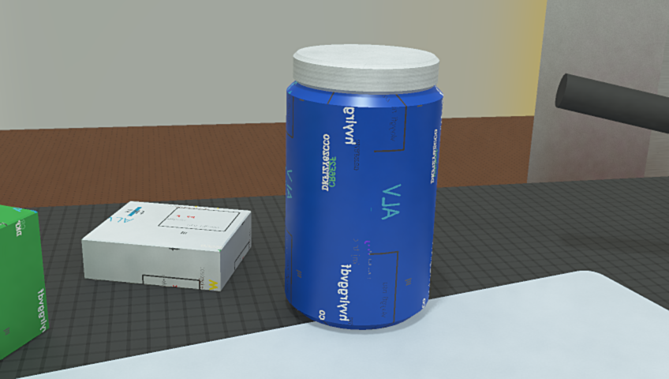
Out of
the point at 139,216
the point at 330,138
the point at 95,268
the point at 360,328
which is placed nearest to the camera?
the point at 330,138

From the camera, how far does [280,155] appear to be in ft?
13.437

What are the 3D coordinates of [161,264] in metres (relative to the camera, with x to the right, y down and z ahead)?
(-0.103, 0.045, 0.451)

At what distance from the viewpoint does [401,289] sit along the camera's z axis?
404mm

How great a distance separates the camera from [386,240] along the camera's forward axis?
0.390m

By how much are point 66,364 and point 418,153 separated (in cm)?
20.2

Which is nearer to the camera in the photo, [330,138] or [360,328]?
[330,138]

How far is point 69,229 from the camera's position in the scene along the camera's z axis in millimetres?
540

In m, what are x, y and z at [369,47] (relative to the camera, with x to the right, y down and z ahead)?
(0.020, -0.079, 0.422)

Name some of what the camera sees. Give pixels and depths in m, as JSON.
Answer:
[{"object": "jar", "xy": [360, 183], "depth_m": 0.379}]

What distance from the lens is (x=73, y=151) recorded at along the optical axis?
4058mm

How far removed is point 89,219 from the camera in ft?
1.835

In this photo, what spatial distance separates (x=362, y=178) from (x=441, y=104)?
0.060 metres

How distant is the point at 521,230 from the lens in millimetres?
562

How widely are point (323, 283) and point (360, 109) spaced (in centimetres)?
9.6

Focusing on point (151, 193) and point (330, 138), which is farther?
point (151, 193)

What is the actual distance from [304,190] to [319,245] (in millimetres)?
30

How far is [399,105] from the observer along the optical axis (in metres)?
0.370
